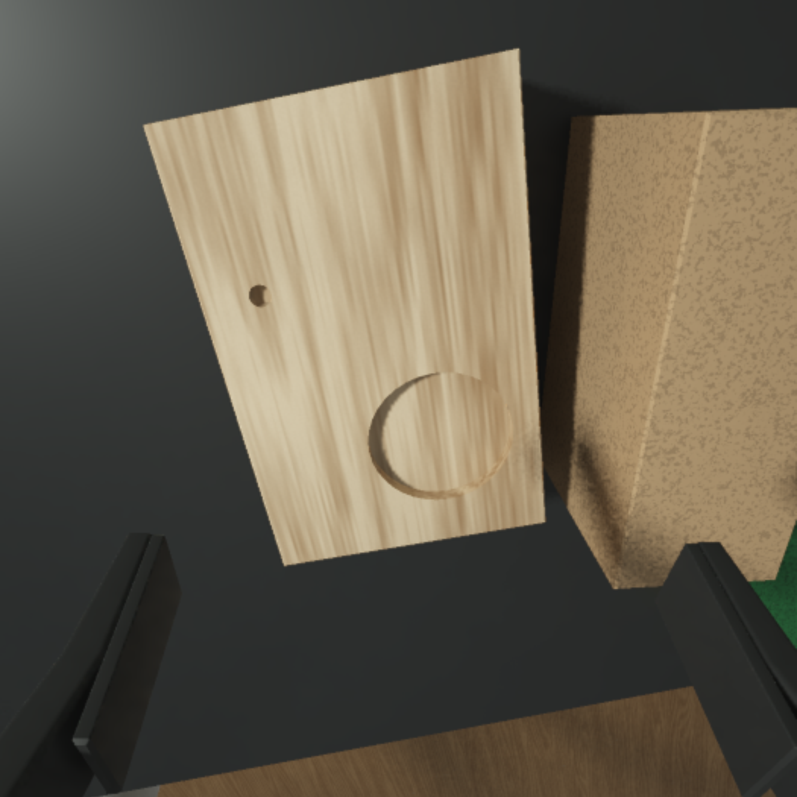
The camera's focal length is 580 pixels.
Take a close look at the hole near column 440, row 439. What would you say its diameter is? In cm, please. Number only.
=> 5
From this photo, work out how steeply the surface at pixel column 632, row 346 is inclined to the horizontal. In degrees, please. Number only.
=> 90
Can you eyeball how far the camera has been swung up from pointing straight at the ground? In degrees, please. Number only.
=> 26
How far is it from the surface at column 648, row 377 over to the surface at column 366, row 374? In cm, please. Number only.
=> 8
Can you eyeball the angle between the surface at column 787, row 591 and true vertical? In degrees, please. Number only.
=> 90
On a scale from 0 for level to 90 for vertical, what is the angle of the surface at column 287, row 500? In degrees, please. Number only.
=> 0
